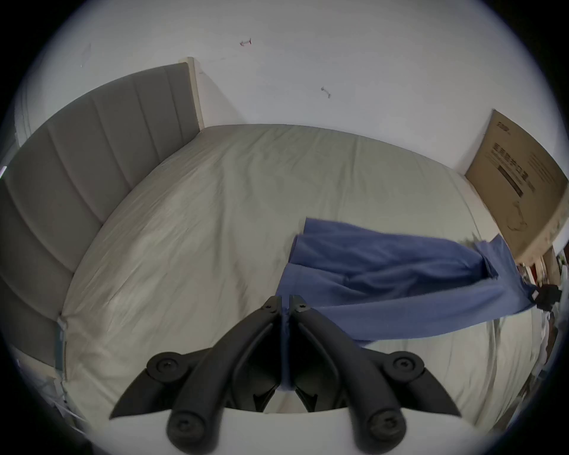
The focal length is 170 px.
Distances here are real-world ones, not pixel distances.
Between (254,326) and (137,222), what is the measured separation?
38.5 cm

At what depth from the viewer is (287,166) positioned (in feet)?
1.343

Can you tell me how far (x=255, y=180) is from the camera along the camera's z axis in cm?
36.8

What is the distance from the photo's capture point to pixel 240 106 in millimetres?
620

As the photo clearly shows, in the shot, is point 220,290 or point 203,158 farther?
point 203,158

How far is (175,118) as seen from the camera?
47.6 cm

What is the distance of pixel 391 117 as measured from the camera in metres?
0.532

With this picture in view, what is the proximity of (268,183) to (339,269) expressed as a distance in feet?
0.780

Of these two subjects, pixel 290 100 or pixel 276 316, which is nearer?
pixel 276 316

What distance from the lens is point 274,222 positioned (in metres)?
0.292

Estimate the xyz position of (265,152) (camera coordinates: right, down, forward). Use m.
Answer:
(-0.057, -0.222, 0.461)

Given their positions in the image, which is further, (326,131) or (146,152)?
(326,131)

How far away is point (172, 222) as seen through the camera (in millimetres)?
287

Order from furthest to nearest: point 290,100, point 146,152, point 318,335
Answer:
point 290,100
point 146,152
point 318,335

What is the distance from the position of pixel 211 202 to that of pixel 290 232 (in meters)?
0.175

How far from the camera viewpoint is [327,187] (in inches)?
14.17

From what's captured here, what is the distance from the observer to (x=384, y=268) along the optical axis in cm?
22.3

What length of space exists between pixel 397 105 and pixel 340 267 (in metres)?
0.748

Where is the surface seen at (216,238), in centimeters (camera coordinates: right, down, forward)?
(-11.4, 1.7, 26.8)

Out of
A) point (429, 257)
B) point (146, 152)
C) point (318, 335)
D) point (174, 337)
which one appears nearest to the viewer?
point (318, 335)

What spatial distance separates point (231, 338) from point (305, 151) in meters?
0.501

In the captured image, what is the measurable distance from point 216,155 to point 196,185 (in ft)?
0.491

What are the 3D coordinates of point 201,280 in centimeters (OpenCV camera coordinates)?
(-12.2, 7.7, 22.0)
